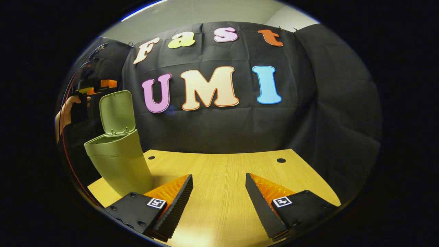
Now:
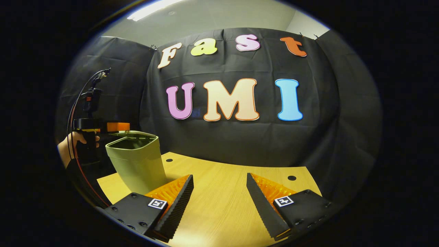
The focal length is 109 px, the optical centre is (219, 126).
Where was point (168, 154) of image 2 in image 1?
[150, 151]
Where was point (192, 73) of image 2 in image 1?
[169, 65]
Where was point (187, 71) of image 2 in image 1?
[164, 63]
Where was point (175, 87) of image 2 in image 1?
[151, 81]
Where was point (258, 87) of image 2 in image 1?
[236, 74]
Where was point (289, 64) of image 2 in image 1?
[266, 52]
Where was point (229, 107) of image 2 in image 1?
[207, 95]
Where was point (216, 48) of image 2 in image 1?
[194, 40]
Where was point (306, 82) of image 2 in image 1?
[282, 68]
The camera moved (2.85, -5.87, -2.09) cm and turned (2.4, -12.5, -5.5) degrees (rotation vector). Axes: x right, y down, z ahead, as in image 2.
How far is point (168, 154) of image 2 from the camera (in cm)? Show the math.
In image 1: (150, 151)
Lens distortion: too large to triangulate
Depth by eye ≈ 84.4 cm
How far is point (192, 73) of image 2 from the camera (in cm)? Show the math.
In image 1: (169, 65)
Lens distortion: too large to triangulate
Depth by eye ≈ 74.9 cm
